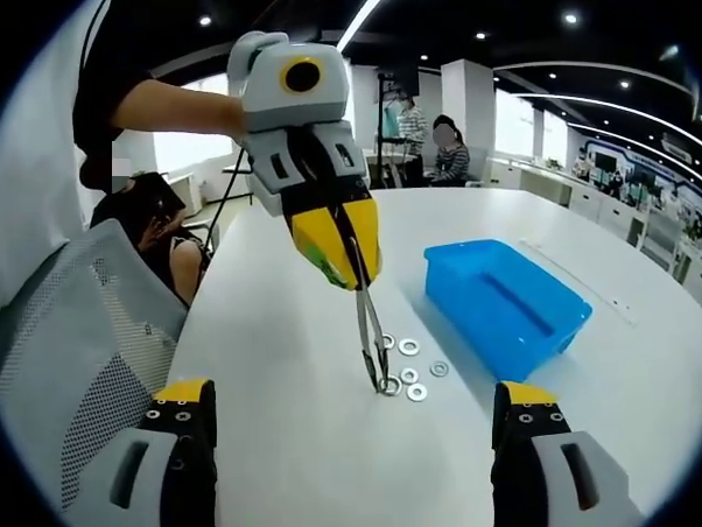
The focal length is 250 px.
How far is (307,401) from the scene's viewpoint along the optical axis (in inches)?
6.38

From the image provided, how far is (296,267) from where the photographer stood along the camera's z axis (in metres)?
0.341

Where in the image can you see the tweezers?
(363, 320)

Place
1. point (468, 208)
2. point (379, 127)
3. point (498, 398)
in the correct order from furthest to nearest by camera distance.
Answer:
point (379, 127) → point (468, 208) → point (498, 398)

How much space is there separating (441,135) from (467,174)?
0.430m

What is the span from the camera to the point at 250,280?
315 millimetres

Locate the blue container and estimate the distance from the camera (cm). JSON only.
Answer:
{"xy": [509, 300], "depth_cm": 24.9}

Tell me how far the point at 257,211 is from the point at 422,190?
1.675ft

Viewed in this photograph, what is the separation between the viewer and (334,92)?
141 millimetres

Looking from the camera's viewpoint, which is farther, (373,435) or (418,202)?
(418,202)

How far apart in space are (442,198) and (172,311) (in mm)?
687

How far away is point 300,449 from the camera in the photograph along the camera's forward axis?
12.7cm

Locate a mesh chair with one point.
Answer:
(77, 329)

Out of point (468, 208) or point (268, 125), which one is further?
point (468, 208)

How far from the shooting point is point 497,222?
499mm

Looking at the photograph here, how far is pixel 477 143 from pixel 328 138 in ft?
14.557

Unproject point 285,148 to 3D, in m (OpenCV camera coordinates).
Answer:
(-0.044, -0.076, 0.146)

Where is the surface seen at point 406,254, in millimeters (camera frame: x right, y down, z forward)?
(83, -13, 362)

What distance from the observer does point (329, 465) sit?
0.117 meters

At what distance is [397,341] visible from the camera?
0.214 m
